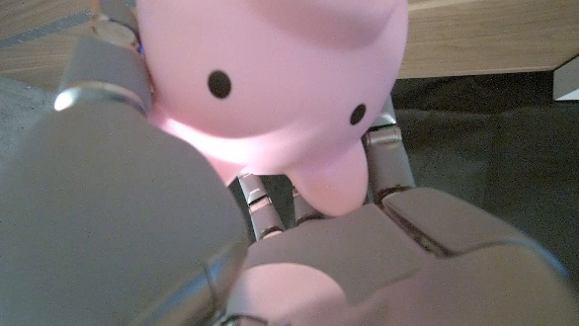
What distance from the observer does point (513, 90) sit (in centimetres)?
37.8

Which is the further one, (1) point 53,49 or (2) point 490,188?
(1) point 53,49

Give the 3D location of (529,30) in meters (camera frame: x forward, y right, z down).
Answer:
(0.291, 0.289, -0.148)

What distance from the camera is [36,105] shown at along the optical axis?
2.294 feet

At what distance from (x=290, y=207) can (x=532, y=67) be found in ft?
1.429

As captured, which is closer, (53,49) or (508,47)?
(508,47)

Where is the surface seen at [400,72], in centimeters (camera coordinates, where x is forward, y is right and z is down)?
(41.0, 19.7, -14.8)

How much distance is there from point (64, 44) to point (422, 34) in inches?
25.06

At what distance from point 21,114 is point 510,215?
49.47 inches

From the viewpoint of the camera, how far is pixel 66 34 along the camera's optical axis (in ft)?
1.249

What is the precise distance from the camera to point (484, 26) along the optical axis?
0.290 meters

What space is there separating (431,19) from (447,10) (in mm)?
17

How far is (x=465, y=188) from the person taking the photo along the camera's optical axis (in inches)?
14.37

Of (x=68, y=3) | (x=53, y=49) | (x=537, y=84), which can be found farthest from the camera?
(x=53, y=49)

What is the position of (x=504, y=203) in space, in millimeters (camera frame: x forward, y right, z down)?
(347, 319, 55)

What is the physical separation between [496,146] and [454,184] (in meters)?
0.077

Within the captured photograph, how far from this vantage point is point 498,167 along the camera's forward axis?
0.356 meters

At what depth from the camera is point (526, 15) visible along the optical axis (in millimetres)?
271

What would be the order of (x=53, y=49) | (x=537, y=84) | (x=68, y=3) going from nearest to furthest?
(x=68, y=3)
(x=537, y=84)
(x=53, y=49)

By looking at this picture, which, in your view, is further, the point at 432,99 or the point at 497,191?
the point at 432,99

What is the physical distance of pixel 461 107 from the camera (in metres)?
0.396

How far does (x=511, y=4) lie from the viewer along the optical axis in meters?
0.259

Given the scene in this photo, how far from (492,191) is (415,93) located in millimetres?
192
